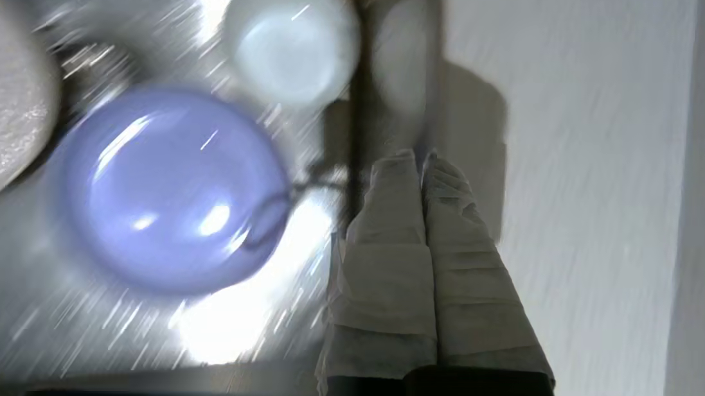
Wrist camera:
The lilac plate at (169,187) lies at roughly 39.7 centimetres from the camera.
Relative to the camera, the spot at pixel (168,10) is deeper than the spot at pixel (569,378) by 12.8 centimetres.
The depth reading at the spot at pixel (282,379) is 41.8 centimetres.
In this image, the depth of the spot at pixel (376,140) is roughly 34.6 centimetres.
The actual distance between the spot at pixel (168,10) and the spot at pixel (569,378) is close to 43.4 centimetres.
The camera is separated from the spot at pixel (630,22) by 23.7 centimetres.
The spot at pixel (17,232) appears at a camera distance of 38.4 centimetres.
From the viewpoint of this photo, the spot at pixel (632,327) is 25.4 centimetres away.
